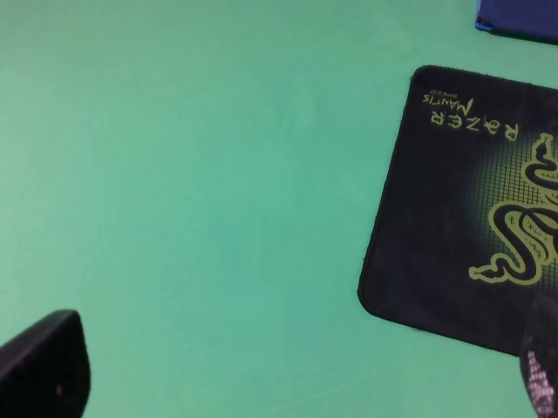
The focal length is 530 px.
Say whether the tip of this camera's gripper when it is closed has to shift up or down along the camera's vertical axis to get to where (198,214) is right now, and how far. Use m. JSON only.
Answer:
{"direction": "up", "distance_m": 0.028}

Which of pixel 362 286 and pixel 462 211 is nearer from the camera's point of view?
pixel 362 286

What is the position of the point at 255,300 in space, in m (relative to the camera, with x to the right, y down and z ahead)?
(-0.020, 0.062, 0.370)

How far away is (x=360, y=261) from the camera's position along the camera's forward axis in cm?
38.3

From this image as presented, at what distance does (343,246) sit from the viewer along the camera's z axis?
0.39 metres

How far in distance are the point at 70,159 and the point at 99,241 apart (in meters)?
0.09

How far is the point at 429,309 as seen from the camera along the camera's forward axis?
0.36 meters

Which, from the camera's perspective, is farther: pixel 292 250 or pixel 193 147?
pixel 193 147

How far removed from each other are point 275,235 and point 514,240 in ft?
0.57

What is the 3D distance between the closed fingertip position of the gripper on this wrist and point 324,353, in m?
0.24

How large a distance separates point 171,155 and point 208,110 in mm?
56

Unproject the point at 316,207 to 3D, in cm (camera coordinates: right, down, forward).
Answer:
(2.6, -0.4, 40.7)

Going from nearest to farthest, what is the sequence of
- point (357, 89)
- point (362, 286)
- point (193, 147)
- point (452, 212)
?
1. point (362, 286)
2. point (452, 212)
3. point (193, 147)
4. point (357, 89)

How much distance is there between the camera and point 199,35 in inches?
20.03

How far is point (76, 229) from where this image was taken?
0.40 metres

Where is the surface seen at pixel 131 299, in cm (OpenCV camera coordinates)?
(-10.7, 6.1, 37.3)

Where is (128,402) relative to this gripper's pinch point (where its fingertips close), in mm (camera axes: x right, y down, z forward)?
(-36, 10, -12)

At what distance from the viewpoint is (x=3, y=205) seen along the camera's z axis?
1.363 feet

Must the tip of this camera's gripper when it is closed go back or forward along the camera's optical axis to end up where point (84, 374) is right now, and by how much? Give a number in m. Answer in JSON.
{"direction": "back", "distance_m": 0.032}

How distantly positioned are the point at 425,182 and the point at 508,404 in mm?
325

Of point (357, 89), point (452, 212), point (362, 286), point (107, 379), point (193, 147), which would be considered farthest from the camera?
point (357, 89)

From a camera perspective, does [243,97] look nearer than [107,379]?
No

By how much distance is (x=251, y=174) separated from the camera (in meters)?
0.42

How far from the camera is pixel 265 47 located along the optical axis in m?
0.50

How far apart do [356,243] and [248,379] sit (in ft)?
0.41

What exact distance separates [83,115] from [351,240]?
10.11 inches

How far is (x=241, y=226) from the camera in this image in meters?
0.40
